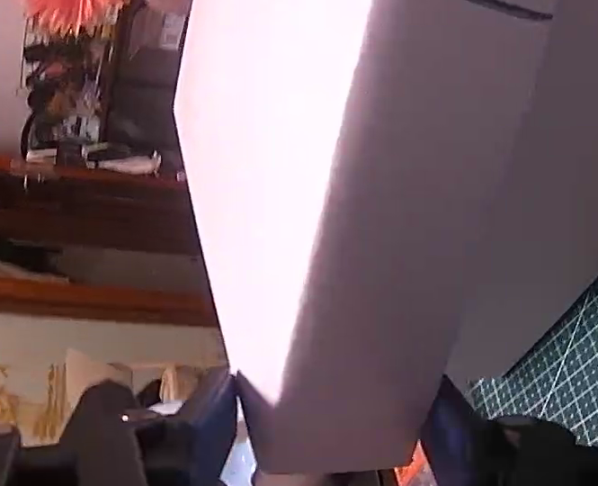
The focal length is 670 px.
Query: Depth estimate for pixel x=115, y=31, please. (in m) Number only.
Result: 2.03
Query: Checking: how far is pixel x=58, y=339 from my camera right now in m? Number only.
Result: 2.01
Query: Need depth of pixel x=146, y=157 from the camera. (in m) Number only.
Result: 2.33
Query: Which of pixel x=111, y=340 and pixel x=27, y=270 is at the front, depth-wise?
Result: pixel x=111, y=340
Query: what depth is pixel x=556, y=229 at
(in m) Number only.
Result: 0.21
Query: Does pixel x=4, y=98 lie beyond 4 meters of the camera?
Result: no
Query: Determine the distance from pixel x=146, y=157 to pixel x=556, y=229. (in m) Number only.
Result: 2.23
